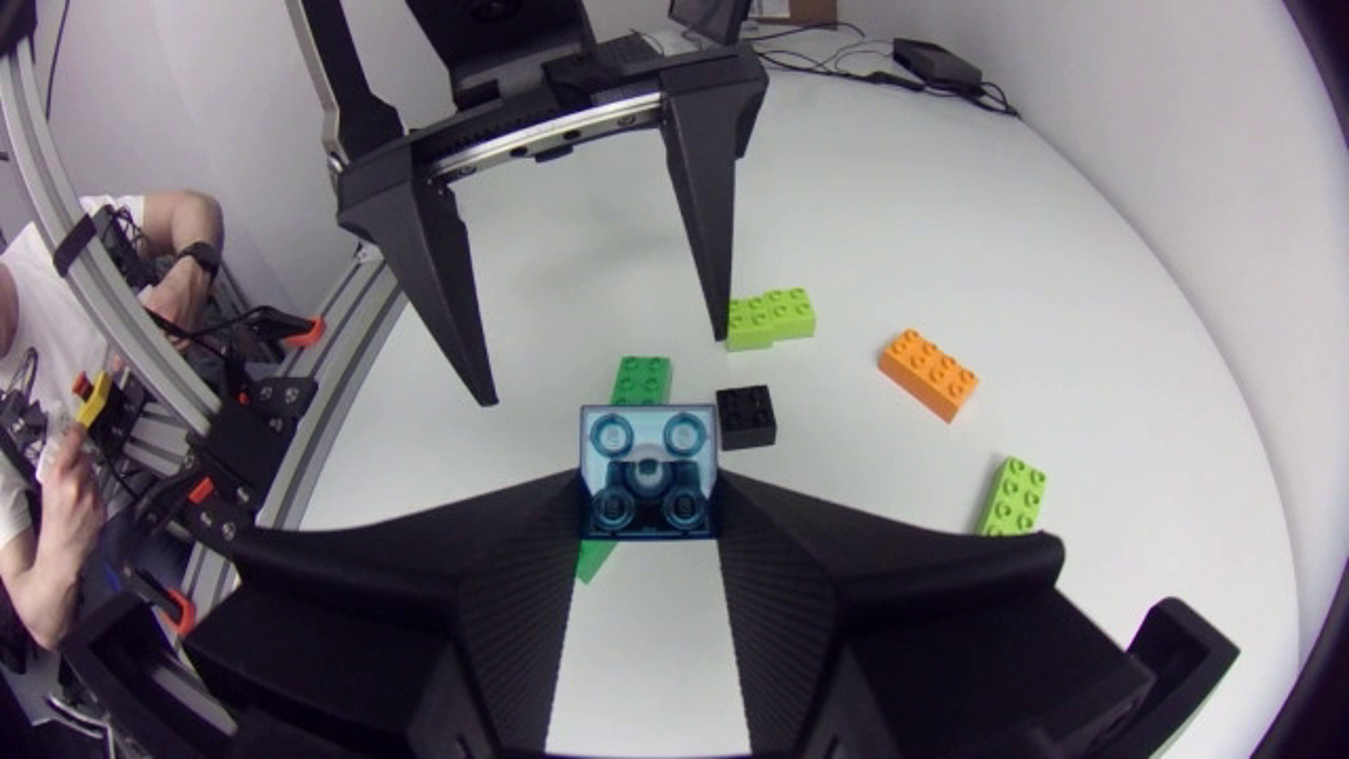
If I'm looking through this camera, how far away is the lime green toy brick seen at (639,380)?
29.4 cm
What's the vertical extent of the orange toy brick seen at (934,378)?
2.3 cm
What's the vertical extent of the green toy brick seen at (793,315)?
2.3 cm
